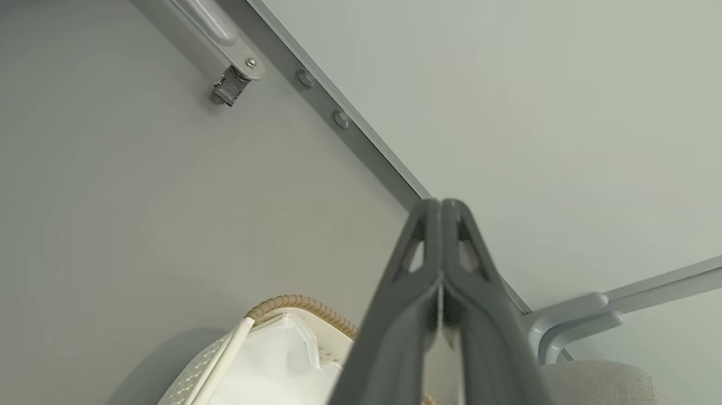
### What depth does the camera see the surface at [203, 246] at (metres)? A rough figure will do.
Approximately 0.58 m.

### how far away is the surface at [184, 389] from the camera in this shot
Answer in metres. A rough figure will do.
Approximately 0.38 m.

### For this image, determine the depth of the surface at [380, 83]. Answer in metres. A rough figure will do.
Approximately 0.73 m.

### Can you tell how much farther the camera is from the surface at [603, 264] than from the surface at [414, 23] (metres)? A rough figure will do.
Approximately 0.16 m.

